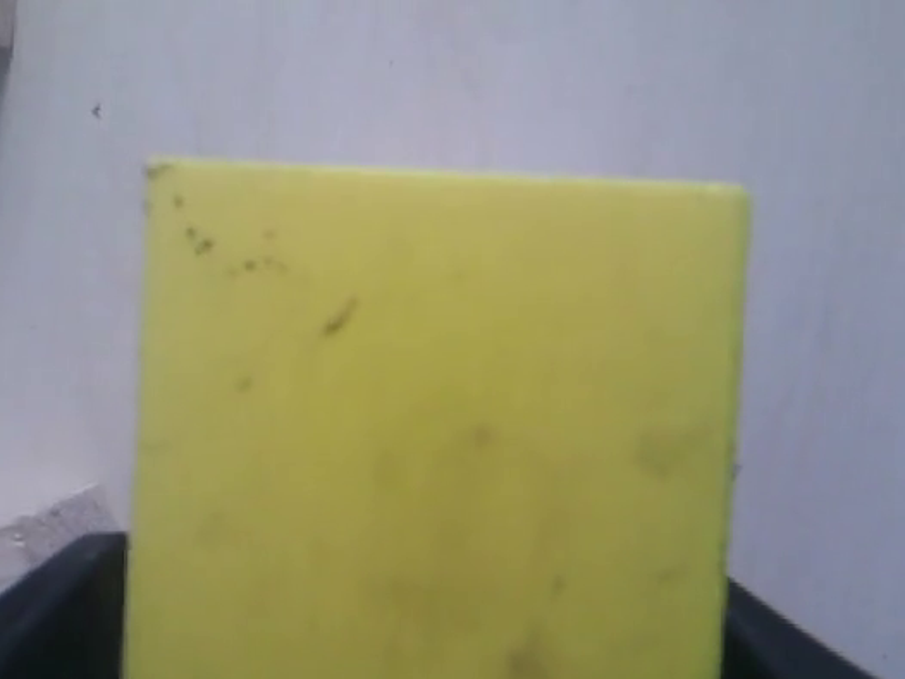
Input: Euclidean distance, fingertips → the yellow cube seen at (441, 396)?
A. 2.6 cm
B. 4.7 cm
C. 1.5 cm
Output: B.
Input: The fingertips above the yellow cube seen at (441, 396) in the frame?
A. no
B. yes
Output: A.
